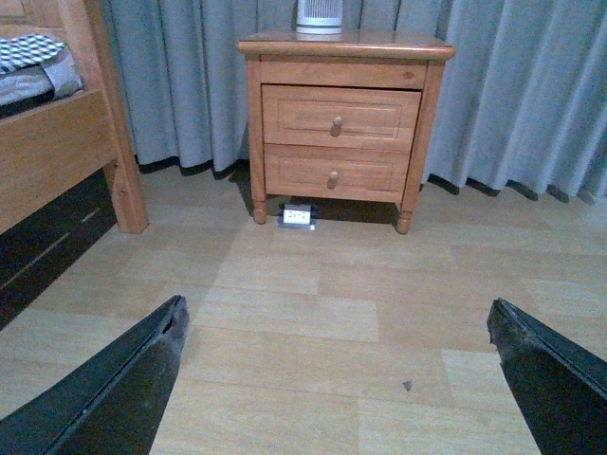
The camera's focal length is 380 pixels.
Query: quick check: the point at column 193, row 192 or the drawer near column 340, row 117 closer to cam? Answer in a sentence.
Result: Of the point at column 193, row 192 and the drawer near column 340, row 117, the one in front from the camera's view is the drawer near column 340, row 117.
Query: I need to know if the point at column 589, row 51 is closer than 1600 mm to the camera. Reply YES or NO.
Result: YES
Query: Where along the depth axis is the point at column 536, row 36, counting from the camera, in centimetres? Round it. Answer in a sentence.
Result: The depth of the point at column 536, row 36 is 104 cm.
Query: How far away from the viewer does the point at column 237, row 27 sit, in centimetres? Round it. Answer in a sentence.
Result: Along the camera's viewing axis, the point at column 237, row 27 is 110 cm out.
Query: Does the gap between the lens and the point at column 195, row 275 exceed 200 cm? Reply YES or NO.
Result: NO
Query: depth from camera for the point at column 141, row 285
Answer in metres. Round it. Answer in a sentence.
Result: From the lens, the point at column 141, row 285 is about 0.89 m away.
